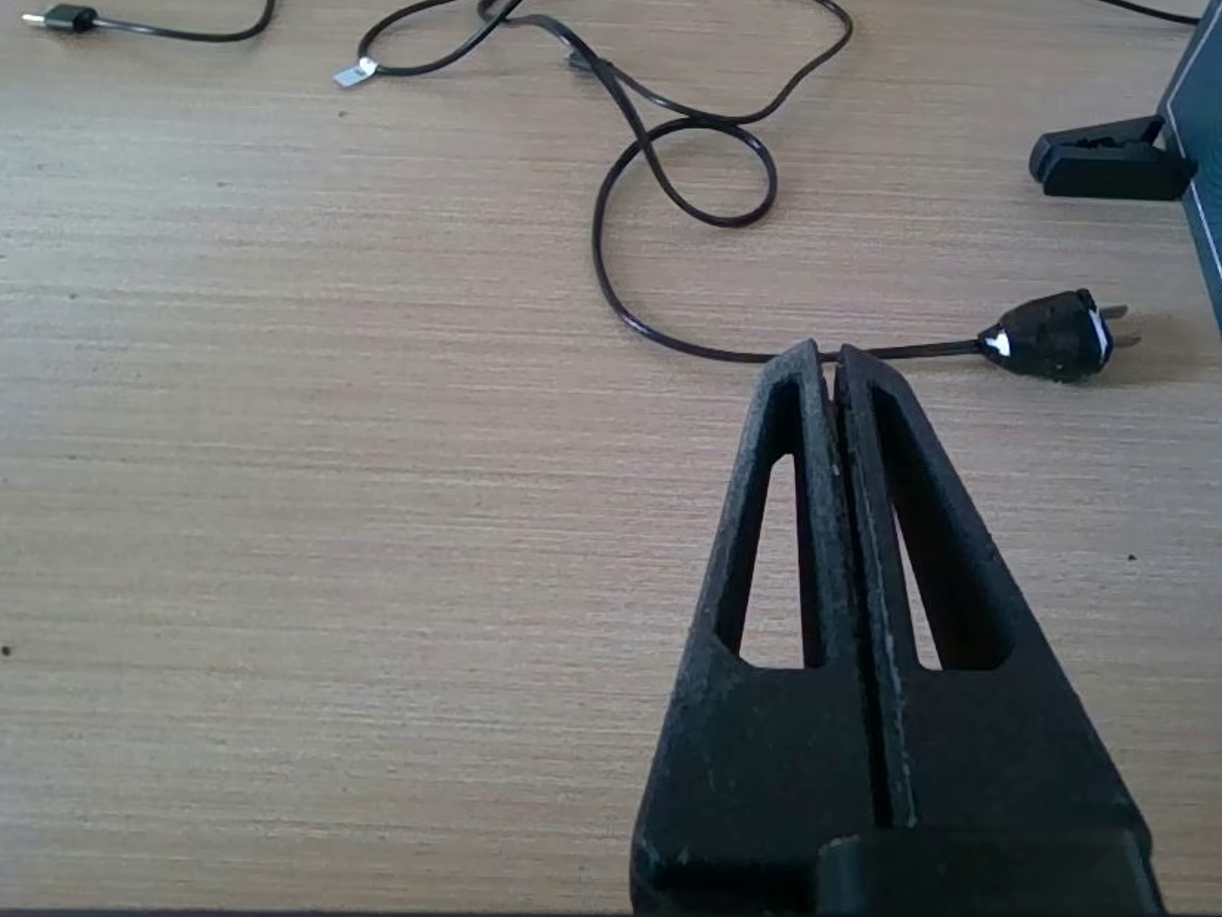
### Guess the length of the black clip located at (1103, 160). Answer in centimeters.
Approximately 7.2 centimetres

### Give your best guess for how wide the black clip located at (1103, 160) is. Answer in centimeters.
Approximately 3.4 centimetres

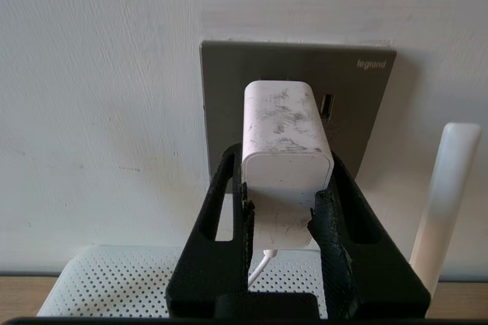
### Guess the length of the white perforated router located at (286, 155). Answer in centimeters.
Approximately 7.2 centimetres

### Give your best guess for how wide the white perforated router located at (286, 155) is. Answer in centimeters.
Approximately 3.0 centimetres

